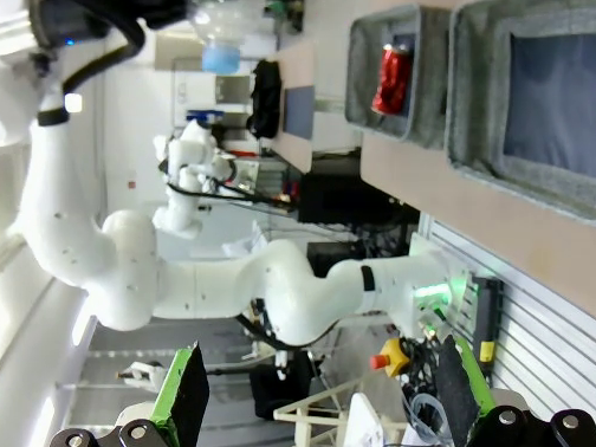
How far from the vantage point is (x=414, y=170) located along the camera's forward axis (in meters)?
0.775

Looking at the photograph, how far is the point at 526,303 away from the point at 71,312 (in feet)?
14.060

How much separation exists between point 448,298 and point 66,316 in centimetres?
391.3

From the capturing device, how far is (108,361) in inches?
157.57

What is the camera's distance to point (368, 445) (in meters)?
1.002

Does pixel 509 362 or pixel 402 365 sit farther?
pixel 402 365

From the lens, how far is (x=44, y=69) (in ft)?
1.231

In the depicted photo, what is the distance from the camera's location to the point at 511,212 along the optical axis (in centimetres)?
52.9

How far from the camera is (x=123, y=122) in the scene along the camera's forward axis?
18.301ft

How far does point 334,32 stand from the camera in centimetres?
365.4

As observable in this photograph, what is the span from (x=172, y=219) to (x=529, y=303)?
1.420 meters

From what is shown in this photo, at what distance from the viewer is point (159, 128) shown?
5.735 m

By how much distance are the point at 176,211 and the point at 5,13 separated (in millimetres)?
1456

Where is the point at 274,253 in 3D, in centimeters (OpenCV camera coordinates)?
(-4.4, 5.8, 83.3)

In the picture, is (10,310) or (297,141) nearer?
(297,141)

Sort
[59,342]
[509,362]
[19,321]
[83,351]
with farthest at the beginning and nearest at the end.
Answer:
[83,351], [59,342], [19,321], [509,362]

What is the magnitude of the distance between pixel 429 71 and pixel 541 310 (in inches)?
16.53

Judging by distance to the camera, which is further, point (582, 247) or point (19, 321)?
point (19, 321)

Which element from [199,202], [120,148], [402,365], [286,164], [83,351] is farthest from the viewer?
[120,148]

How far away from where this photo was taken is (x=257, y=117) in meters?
2.468

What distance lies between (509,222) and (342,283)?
383 mm

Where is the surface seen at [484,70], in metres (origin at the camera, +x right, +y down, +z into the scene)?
(0.249, -0.206, 0.524)

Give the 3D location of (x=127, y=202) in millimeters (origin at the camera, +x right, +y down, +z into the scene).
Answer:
(-2358, -299, 5722)
